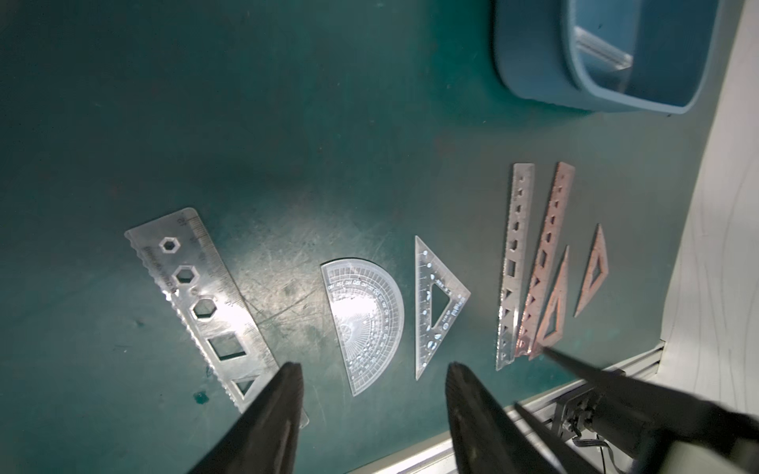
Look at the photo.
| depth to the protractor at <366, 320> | 7.9 inches |
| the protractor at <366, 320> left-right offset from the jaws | 0.3 inches left |
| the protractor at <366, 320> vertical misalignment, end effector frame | 2.3 inches down |
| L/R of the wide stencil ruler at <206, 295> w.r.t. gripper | Left |
